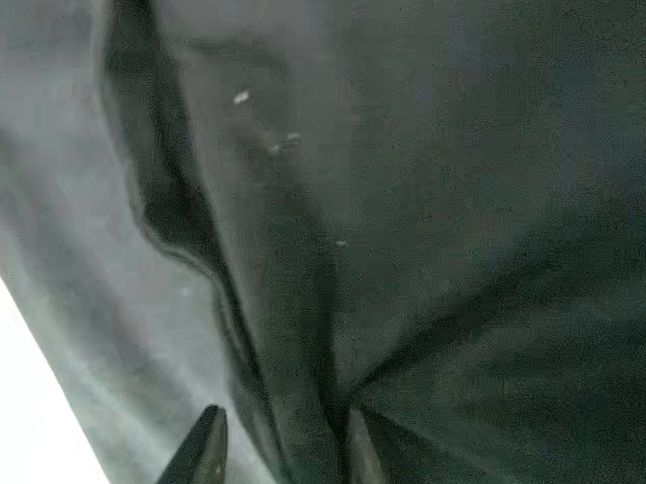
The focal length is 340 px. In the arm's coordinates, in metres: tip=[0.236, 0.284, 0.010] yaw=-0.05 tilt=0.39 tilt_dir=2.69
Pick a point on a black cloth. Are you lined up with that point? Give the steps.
Black cloth: at (439, 155)
Where the gripper would land: (299, 413)
Error right in the image ≈ 0.028 m
Error up in the image ≈ 0.072 m
Image right, in the arm's axes = (cos(yaw), sin(yaw)) = (cos(-0.05), sin(-0.05)) = (0.999, -0.050)
Image up, in the arm's axes = (-sin(yaw), cos(yaw)) = (0.050, 0.999)
Move = error right · image right + error up · image up = 0.028 · (0.999, -0.050) + 0.072 · (0.050, 0.999) = (0.032, 0.071) m
Target = tip + move = (0.236, 0.284) + (0.032, 0.071) = (0.268, 0.355) m
Length of the move = √(0.032² + 0.071²) = 0.078 m
Lined up (within 0.02 m)? 0.078 ≥ 0.02, so no
